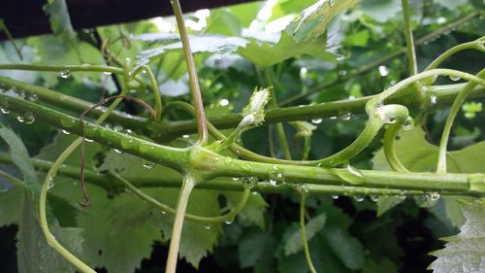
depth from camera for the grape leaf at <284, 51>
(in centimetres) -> 40.8 centimeters
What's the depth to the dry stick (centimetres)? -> 33.6 centimeters
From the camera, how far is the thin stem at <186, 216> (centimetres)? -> 38.4 centimeters
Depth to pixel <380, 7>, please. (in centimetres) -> 55.7 centimeters
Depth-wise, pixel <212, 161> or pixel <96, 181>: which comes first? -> Pixel <212, 161>
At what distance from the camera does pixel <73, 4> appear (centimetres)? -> 45.1 centimeters
